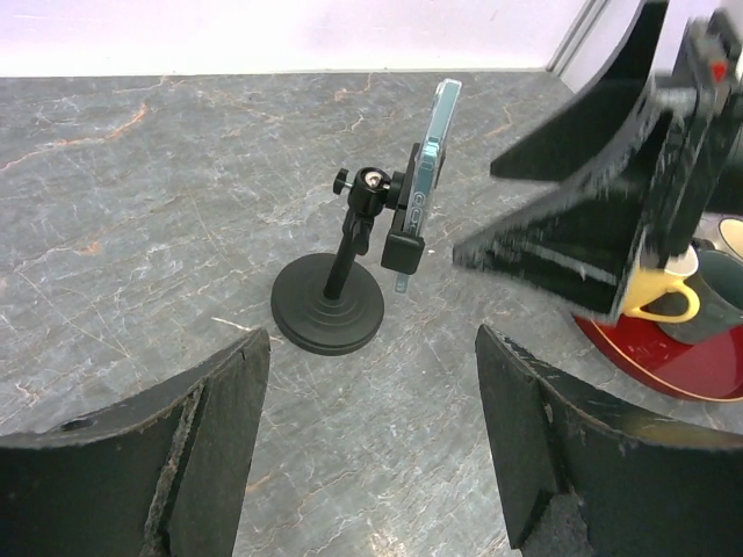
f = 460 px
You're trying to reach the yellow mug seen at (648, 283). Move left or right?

Right

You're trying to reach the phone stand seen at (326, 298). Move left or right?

Left

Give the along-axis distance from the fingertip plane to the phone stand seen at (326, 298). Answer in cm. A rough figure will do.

19 centimeters

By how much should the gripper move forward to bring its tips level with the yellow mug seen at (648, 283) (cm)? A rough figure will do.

23 centimeters

